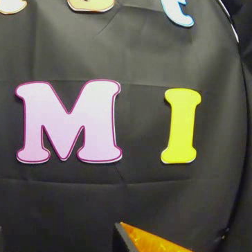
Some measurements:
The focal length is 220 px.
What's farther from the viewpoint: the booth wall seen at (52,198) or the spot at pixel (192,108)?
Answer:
the spot at pixel (192,108)
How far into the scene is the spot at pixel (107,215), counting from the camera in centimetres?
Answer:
about 74.4 cm
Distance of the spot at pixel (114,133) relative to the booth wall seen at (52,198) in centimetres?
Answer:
about 33.1 cm
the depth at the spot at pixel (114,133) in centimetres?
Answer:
about 76.3 cm
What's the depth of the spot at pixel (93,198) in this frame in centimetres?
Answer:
about 73.2 cm
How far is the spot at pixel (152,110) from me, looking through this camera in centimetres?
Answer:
about 81.2 cm
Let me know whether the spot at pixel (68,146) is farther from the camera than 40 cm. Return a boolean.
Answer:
true
